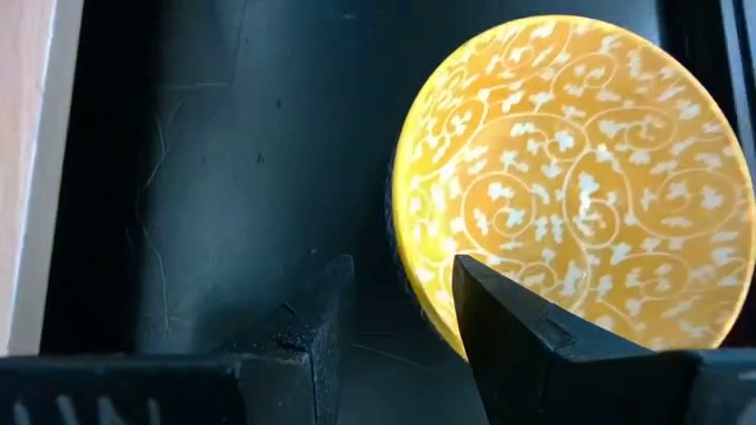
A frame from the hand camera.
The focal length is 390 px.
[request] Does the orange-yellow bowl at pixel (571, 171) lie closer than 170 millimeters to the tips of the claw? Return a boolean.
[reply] True
